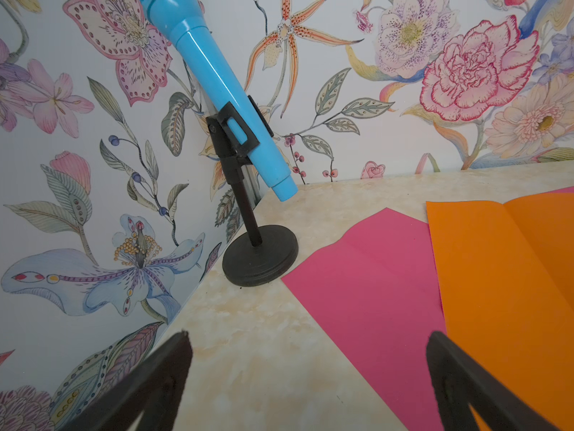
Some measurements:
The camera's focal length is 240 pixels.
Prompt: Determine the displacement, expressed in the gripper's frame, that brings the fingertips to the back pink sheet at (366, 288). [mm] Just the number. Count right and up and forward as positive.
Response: +65, -109, +144

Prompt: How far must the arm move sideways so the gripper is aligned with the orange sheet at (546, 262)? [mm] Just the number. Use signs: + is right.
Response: +247

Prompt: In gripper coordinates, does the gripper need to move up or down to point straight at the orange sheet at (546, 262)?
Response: down

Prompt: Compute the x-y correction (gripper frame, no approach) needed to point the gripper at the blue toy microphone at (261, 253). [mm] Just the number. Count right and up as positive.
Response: -67, -113

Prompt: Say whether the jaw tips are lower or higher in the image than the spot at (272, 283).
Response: Lower.

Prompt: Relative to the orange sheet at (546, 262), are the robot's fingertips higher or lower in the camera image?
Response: Lower.

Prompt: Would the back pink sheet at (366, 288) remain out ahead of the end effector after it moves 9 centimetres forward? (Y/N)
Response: Y.

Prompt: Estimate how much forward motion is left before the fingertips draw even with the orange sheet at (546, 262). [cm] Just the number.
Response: 13.9

